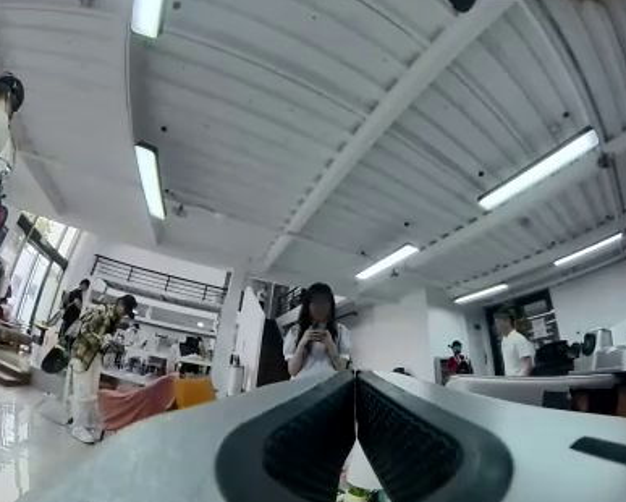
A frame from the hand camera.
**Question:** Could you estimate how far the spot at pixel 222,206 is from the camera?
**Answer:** That's 322.3 cm.

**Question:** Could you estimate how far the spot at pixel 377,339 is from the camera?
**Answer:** That's 558.0 cm.

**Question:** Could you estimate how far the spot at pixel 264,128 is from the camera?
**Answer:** That's 211.1 cm.

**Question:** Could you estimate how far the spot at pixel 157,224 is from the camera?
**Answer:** That's 366.1 cm.

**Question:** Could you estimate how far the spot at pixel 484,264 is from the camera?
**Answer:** That's 396.4 cm.

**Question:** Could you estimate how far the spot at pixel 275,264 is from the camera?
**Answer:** That's 476.7 cm.

